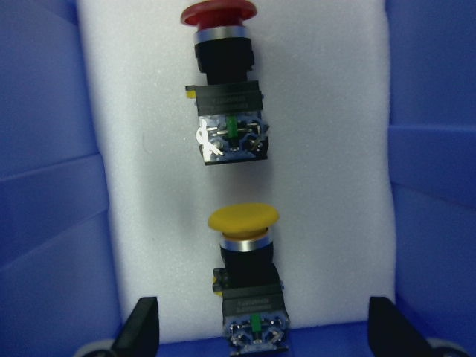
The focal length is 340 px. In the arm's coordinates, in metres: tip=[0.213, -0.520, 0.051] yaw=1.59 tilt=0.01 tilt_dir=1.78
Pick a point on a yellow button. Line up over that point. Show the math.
Yellow button: pixel (246, 275)
Spot straight below the gripper: (263, 284)
Offset right in the image ≈ -0.008 m
Offset up in the image ≈ 0.004 m
Image right, in the arm's axes = (cos(yaw), sin(yaw)) = (cos(1.59), sin(1.59)) = (-0.019, 1.000)
Image up, in the arm's axes = (-sin(yaw), cos(yaw)) = (-1.000, -0.019)
Move = offset right × image right + offset up × image up = -0.008 × (-0.019, 1.000) + 0.004 × (-1.000, -0.019) = (-0.004, -0.008) m
Target = tip + move = (0.213, -0.520) + (-0.004, -0.008) = (0.209, -0.528) m
Length of the move = √((-0.004)² + (-0.008)²) = 0.009 m
Already lined up (within 0.02 m)? 0.009 < 0.02, so yes
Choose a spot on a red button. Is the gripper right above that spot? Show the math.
Red button: pixel (223, 82)
Spot straight below the gripper: (263, 284)
Offset right in the image ≈ -0.017 m
Offset up in the image ≈ 0.103 m
Image right, in the arm's axes = (cos(yaw), sin(yaw)) = (cos(1.59), sin(1.59)) = (-0.019, 1.000)
Image up, in the arm's axes = (-sin(yaw), cos(yaw)) = (-1.000, -0.019)
Move = offset right × image right + offset up × image up = -0.017 × (-0.019, 1.000) + 0.103 × (-1.000, -0.019) = (-0.103, -0.019) m
Target = tip + move = (0.213, -0.520) + (-0.103, -0.019) = (0.110, -0.539) m
Length of the move = √((-0.103)² + (-0.019)²) = 0.105 m
Lined up (within 0.02 m)? 0.105 ≥ 0.02, so no
